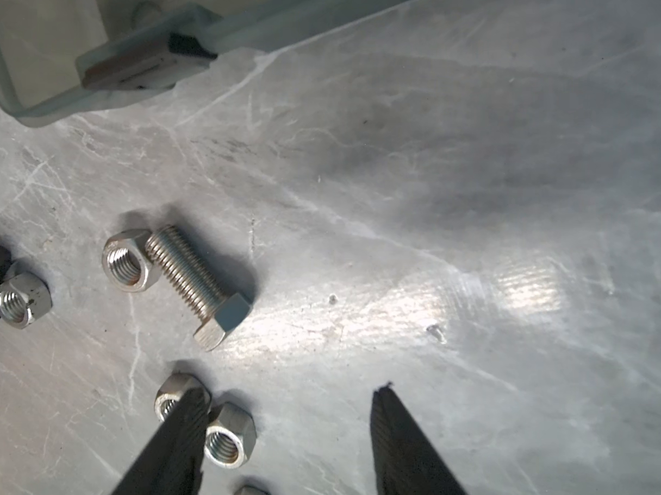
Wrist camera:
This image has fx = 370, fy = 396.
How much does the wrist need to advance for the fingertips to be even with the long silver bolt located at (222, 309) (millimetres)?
47

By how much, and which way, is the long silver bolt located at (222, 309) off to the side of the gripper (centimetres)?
left: 2.7

